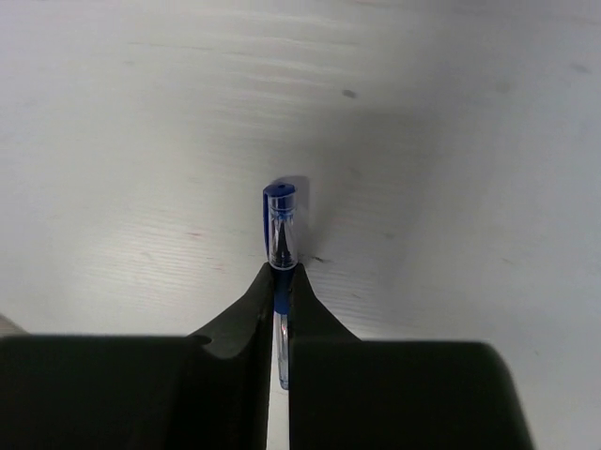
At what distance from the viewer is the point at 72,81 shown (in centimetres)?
11.3

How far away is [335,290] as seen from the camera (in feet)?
0.512

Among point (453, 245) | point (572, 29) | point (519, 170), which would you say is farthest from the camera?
point (453, 245)

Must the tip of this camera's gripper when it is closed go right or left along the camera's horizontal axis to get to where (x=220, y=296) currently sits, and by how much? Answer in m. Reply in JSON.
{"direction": "left", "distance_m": 0.033}

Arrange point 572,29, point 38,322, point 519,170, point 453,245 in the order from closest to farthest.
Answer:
point 572,29, point 519,170, point 453,245, point 38,322

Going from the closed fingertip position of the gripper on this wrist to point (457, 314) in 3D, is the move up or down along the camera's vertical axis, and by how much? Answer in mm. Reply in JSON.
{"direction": "down", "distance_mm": 18}

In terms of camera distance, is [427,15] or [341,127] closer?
[427,15]

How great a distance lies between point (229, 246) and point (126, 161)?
0.050 metres

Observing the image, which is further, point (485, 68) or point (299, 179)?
point (299, 179)

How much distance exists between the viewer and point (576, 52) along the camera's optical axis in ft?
0.265

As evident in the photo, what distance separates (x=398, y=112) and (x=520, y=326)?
10.7cm

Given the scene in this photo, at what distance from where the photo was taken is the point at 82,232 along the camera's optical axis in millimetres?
167

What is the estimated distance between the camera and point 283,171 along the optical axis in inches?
4.73

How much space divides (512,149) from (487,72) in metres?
0.023

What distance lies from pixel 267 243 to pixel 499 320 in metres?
0.099

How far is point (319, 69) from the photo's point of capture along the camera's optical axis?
9.5 centimetres

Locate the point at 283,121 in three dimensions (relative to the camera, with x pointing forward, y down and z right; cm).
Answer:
(10.8, -3.2, -0.5)

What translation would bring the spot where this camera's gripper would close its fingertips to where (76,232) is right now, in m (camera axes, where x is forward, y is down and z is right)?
(0.019, -0.015, -0.097)

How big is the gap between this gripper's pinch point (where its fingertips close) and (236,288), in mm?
34

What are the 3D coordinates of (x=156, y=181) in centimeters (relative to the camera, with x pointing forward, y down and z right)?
(13.5, -1.8, -5.3)

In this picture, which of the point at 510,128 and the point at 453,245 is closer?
the point at 510,128

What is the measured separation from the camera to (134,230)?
0.517 ft

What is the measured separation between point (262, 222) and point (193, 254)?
0.041 meters

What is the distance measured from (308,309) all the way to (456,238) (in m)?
0.060

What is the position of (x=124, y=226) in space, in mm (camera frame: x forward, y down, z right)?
(158, -2, -76)

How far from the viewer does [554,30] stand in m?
0.079

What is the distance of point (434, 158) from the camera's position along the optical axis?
0.347 feet
